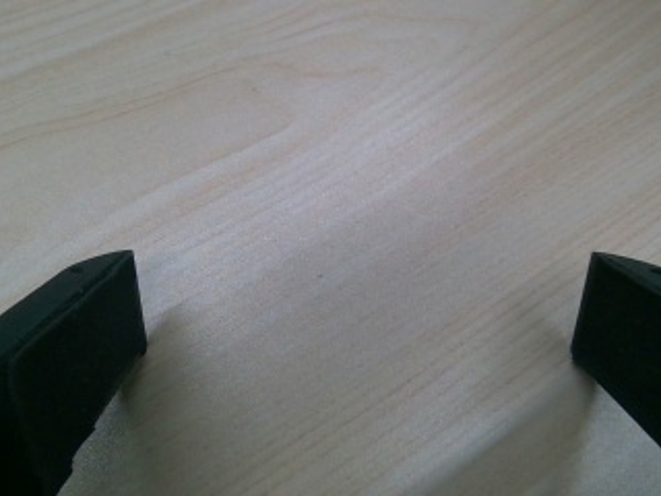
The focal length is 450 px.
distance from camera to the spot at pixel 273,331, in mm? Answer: Roughly 70 millimeters.
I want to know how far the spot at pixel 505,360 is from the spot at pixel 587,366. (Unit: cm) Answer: Roughly 3.3 centimeters.
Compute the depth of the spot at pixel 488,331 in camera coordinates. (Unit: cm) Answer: Roughly 7.1 centimeters.
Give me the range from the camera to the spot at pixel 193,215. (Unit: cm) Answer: Roughly 8.0 centimeters.
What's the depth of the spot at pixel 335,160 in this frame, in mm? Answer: Roughly 87 millimeters.
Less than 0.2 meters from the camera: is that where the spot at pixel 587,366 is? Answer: Yes.
